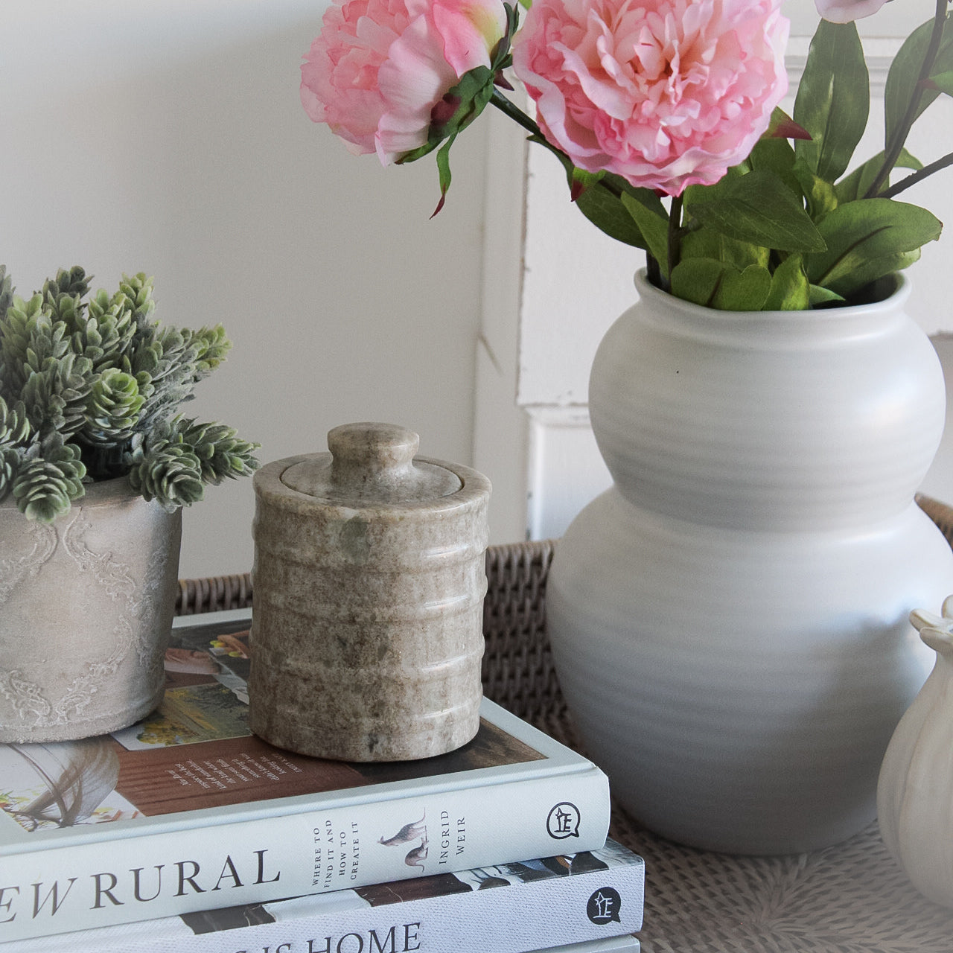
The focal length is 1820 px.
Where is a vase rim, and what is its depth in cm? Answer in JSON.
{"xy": [785, 316], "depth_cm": 77.6}
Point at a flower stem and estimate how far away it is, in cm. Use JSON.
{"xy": [674, 237], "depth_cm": 78.9}
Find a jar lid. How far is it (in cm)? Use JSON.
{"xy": [371, 468], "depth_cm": 75.3}
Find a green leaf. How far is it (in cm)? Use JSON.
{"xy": [832, 100], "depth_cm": 79.4}
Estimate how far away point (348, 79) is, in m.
0.721
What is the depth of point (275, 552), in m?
0.752
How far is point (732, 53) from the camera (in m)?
0.677
